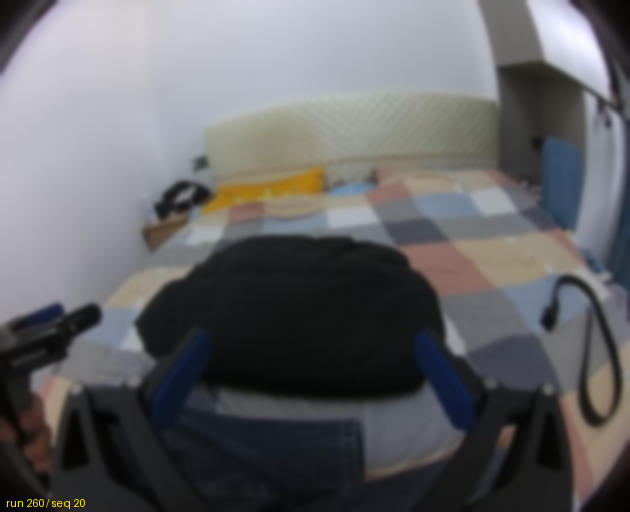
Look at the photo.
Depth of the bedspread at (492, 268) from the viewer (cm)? 50.8
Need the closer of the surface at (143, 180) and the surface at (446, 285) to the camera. surface at (446, 285)
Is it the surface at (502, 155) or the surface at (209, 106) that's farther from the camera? surface at (209, 106)
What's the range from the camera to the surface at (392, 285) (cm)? 36.8
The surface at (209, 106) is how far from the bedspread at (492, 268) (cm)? 162.6
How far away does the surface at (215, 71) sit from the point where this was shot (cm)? 106.1
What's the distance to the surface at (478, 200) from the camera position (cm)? 79.4
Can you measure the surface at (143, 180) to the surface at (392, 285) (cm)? 163.9
